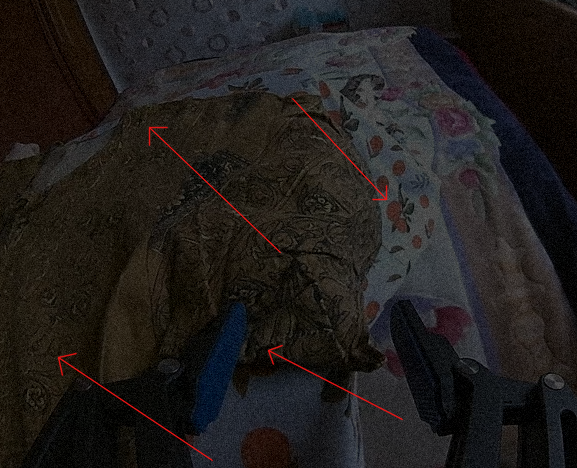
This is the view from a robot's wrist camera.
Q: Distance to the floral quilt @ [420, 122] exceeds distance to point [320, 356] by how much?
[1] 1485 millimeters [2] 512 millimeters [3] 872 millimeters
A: 2
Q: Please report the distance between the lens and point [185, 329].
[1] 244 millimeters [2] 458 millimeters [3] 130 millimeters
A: 3
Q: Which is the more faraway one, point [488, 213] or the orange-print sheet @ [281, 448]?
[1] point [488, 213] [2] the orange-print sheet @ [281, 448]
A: 1
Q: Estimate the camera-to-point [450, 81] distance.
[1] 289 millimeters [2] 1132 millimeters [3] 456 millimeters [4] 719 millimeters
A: 4
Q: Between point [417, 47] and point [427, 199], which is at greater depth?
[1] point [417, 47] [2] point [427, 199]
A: 1
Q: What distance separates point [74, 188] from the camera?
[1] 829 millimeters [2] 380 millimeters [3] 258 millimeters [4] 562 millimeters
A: 3
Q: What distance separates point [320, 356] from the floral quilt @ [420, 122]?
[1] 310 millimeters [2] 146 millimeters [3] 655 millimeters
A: 3
